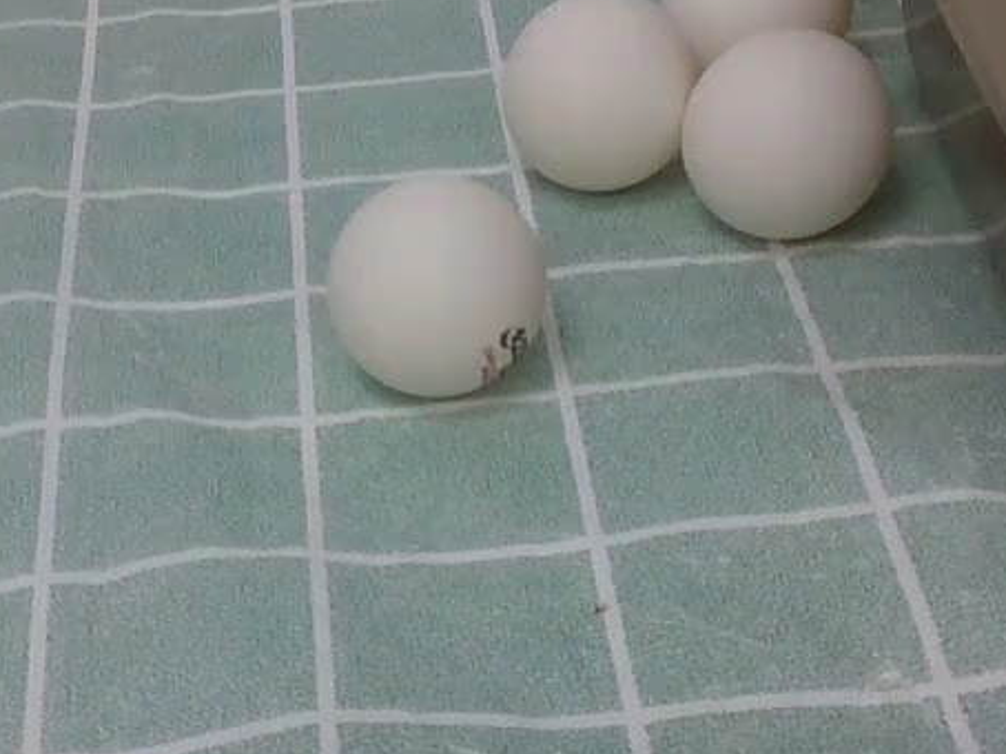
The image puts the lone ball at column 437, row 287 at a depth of 351 mm.
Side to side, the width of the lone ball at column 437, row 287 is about 39 mm.
